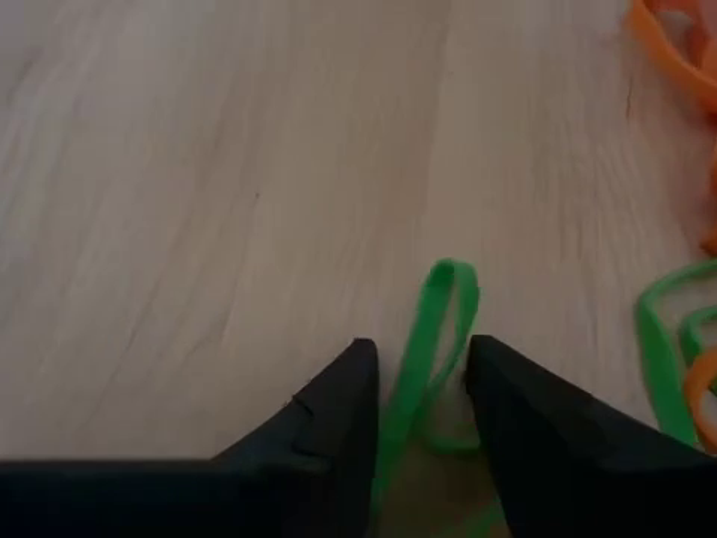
(1) Depth reading at the spot at <226, 124>?
Solution: around 12.4 cm
(2) Which is farther from the spot the photo was taken from, the spot at <117, 30> or the spot at <413, 380>?
Solution: the spot at <117, 30>
(3) Tell me how far into the scene the spot at <45, 163> sits, measured from the camera.
Solution: around 12.3 cm
